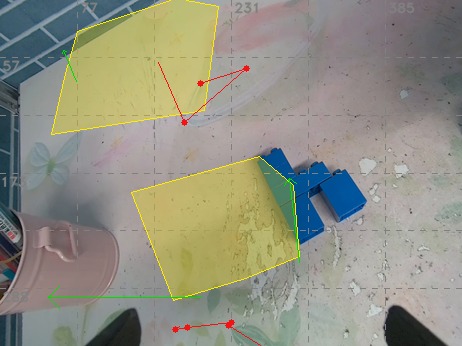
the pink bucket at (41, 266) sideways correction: left 21 cm
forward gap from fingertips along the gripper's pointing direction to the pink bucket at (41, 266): 11 cm
